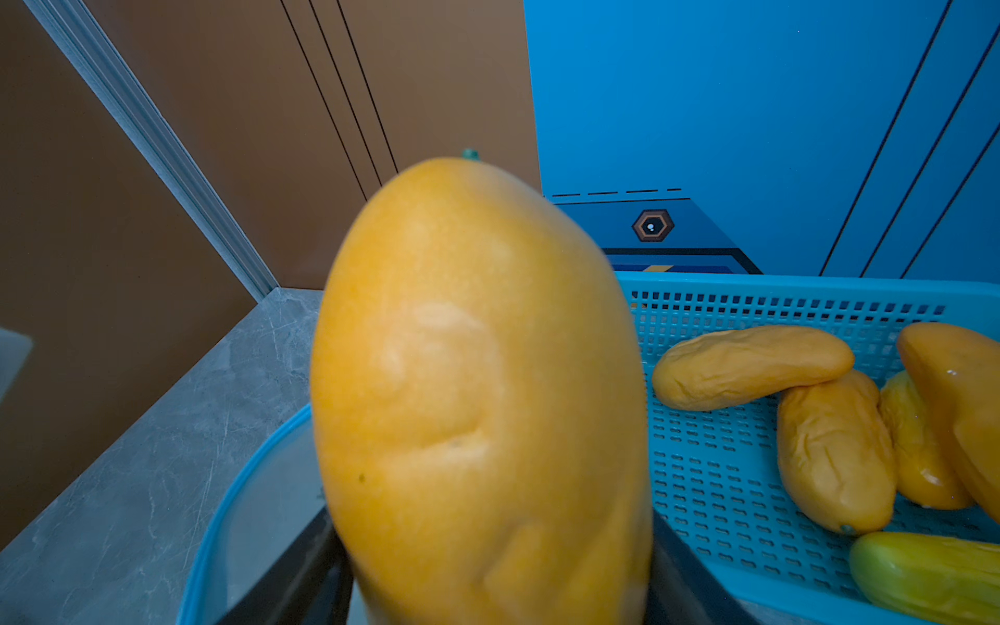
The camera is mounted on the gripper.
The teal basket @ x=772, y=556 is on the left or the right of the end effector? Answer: right
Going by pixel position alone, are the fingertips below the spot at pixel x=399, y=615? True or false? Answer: False.
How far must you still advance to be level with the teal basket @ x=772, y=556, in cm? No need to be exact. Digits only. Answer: 10
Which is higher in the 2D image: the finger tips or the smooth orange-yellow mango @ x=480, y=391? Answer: The smooth orange-yellow mango @ x=480, y=391.
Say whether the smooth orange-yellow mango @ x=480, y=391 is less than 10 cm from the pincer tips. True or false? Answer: True.
